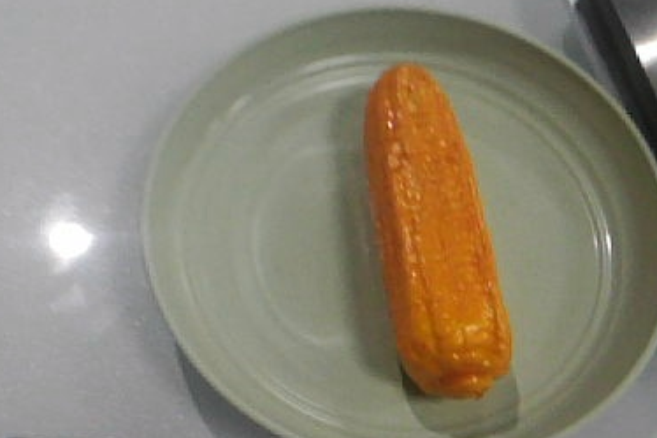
Operator: For a person standing where the camera is and facing the same way, which hand, left or right, is nearer to the corn?
Options: left | right
Robot: right
Operator: Between the corn and the image centre, which has the larger pixel x-coordinate, the object or the centre?
Options: the centre | the object
Robot: the object
